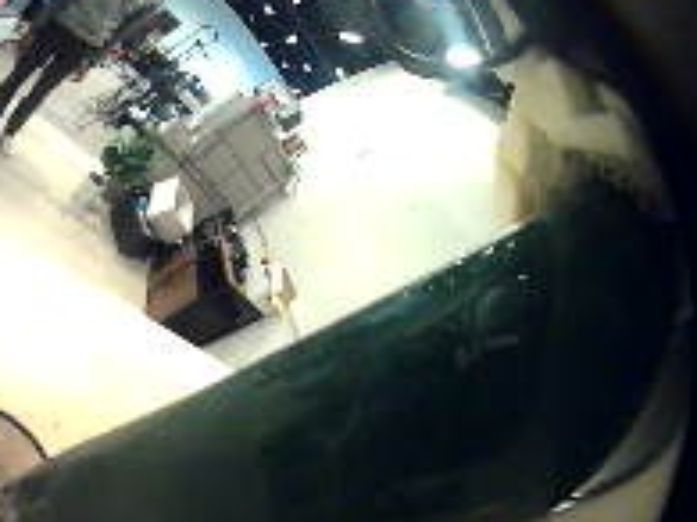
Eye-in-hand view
<question>Find the real distance, not the image one, between the spot at pixel (x=94, y=194) and the spot at pixel (x=80, y=434).</question>
<answer>The distance is about 208 centimetres.</answer>
<question>Find the real distance, not the image one, between the spot at pixel (x=37, y=194) and the spot at pixel (x=58, y=244).</question>
<answer>The distance is about 40 centimetres.</answer>
<question>Find the real distance, not the image one, between the spot at pixel (x=330, y=130) and the spot at pixel (x=316, y=209).</question>
<answer>The distance is about 119 centimetres.</answer>
<question>How far is the spot at pixel (x=37, y=194) from where the picture was taken?</question>
<answer>Maybe 89 centimetres.</answer>
<question>When you look at this photo, can you tell me which of the two, the spot at pixel (x=330, y=130) or the spot at pixel (x=316, y=209), is positioned farther away from the camera that took it?</question>
<answer>The spot at pixel (x=330, y=130), I'd say.</answer>
<question>What depth does the camera see the spot at pixel (x=80, y=434) at?</question>
<answer>About 20 centimetres.</answer>
<question>Need to know the nearer one: the spot at pixel (x=94, y=194) or the spot at pixel (x=58, y=244).</question>
<answer>It looks like the spot at pixel (x=58, y=244) is nearer.</answer>
<question>How far is the spot at pixel (x=176, y=284) from me, looking through this camera?</question>
<answer>148 centimetres or so.</answer>
